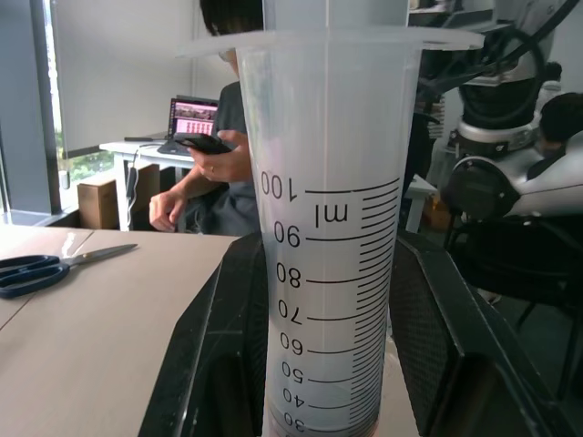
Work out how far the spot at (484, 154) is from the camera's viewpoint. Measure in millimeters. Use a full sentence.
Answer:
The range from the camera to the spot at (484, 154) is 336 mm.
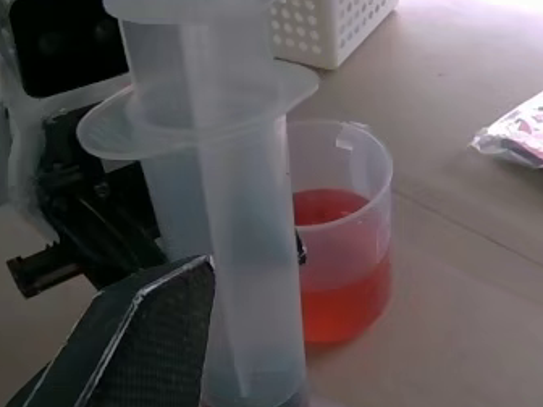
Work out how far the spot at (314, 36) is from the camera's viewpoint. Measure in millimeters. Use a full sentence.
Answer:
The range from the camera to the spot at (314, 36) is 593 mm.
